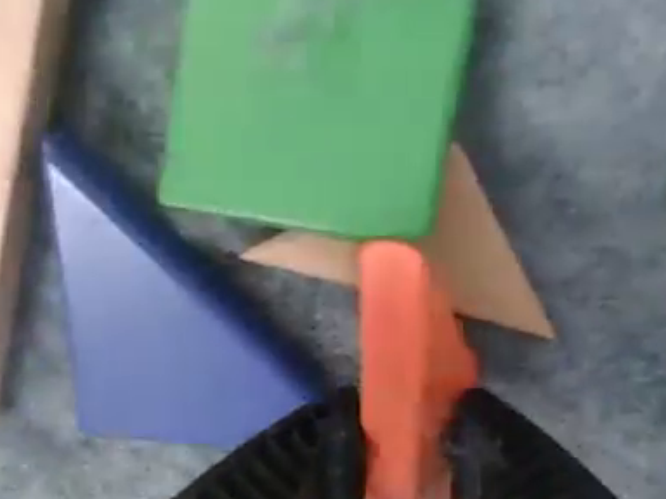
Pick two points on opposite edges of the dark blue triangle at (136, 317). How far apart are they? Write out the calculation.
Physical size ≈ 2.8 cm
Edge pixels: (73, 383), (202, 250)
Size in pixels = √((202 − 73)² + (383 − 250)²) = 185 px
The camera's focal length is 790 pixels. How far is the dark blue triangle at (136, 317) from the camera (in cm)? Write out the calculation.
Distance from the camera = focal length × physical size / size in pixels = 790 × 2.8 / 185 = 12.0 cm
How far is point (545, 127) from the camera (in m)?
0.11
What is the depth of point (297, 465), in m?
0.10
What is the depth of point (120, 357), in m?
0.12
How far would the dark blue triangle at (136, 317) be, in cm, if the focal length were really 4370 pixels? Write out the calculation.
Distance from the camera = focal length × physical size / size in pixels = 4370 × 2.8 / 185 = 66.1 cm
